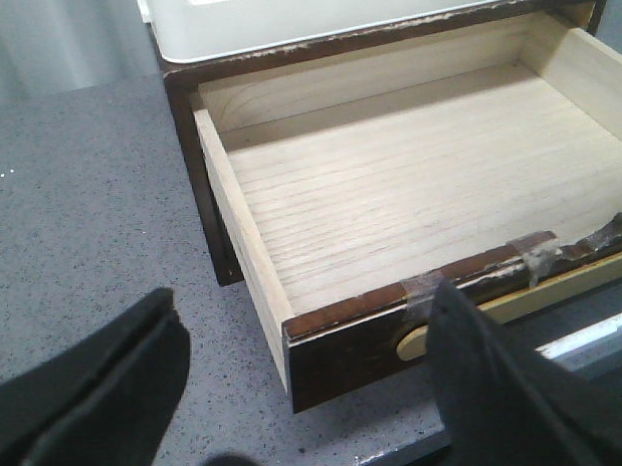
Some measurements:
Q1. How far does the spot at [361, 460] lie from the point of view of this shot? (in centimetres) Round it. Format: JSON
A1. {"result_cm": 34}

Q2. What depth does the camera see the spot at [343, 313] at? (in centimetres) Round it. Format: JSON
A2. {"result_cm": 20}

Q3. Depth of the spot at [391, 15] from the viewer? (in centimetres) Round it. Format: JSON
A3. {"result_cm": 33}

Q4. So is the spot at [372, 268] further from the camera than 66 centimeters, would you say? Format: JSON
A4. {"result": false}

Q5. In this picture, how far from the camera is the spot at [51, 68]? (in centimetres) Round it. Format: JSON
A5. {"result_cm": 69}

